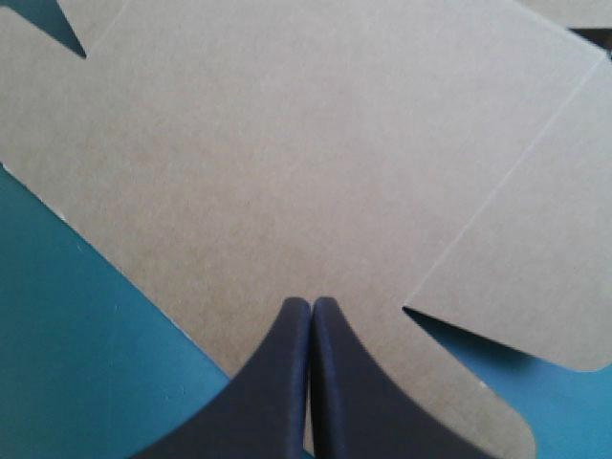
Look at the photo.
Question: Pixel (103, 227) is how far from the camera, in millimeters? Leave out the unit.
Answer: 323

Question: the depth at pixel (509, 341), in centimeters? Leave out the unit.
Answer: 27

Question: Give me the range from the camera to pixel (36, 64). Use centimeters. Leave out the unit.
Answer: 37

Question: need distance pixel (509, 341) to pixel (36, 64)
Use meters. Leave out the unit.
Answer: 0.39

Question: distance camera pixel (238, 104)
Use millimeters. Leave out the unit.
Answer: 358

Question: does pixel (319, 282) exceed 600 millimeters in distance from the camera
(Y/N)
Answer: N

